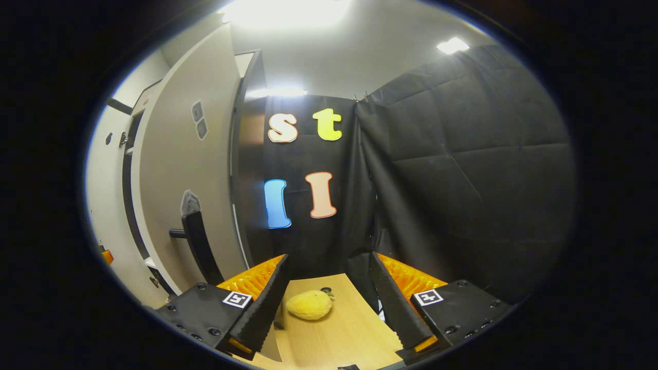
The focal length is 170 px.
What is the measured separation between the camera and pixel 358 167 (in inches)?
42.21

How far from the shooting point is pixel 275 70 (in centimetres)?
151.6

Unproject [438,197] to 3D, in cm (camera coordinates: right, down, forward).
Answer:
(44.1, 4.1, 56.0)

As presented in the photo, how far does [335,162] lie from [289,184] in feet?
1.12

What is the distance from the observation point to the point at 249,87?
30.6 centimetres

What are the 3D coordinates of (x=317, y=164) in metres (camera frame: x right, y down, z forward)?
(-0.071, -0.173, 1.014)

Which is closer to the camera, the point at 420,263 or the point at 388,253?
the point at 420,263

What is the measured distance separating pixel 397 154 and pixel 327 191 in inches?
19.46

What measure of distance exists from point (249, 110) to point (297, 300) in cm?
74.7

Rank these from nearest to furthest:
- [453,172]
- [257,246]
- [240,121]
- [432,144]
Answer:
[240,121], [257,246], [453,172], [432,144]

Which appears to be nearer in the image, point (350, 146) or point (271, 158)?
point (271, 158)

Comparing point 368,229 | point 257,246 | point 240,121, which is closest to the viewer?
point 240,121

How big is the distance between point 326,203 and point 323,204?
0.02 metres

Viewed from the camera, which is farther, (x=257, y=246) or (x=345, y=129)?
(x=345, y=129)

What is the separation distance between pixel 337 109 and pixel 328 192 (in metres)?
0.71

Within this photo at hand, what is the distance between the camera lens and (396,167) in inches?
30.54

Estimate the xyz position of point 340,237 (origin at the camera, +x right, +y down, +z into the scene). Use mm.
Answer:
(75, 373, 1053)

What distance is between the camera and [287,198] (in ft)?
3.03

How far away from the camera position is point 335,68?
1517 millimetres

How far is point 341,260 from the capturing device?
40.88 inches

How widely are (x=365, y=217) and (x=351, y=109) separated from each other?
921mm

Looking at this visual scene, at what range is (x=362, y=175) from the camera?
3.441 ft

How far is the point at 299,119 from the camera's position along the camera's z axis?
1.00 m
